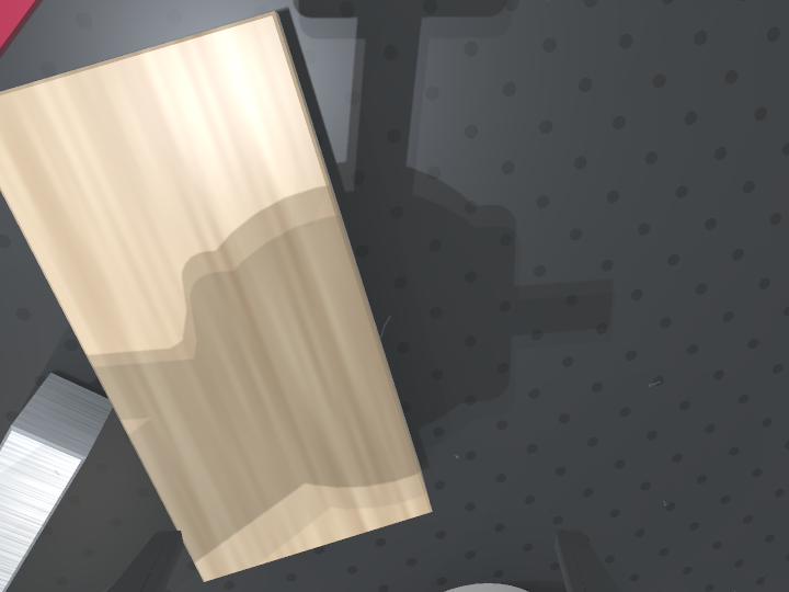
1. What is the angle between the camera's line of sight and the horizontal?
67 degrees
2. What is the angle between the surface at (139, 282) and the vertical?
90 degrees
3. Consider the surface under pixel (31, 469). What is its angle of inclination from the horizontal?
0 degrees
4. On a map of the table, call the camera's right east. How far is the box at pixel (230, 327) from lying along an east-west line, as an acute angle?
75 degrees
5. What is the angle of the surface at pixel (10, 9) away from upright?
90 degrees
